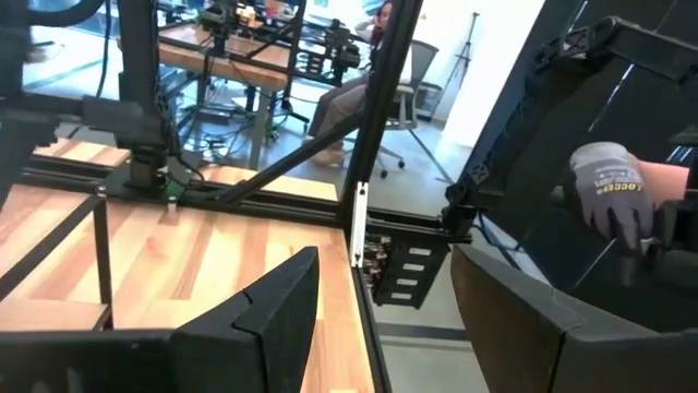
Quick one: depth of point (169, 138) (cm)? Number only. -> 59.7
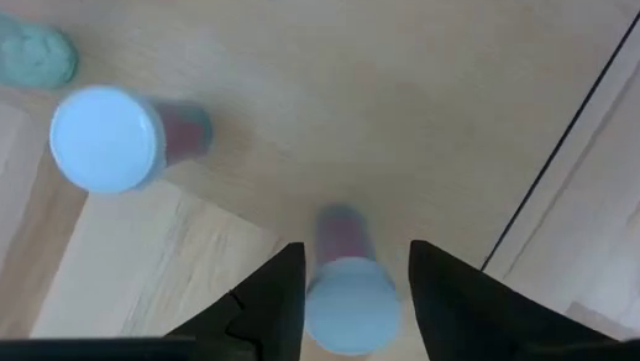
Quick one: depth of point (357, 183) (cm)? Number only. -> 15.6
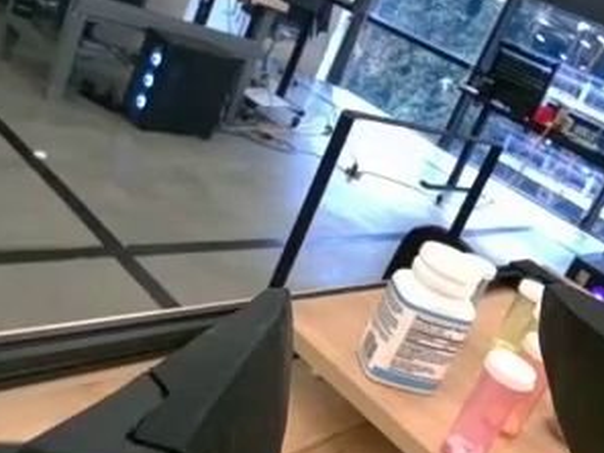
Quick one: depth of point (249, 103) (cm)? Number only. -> 444.2
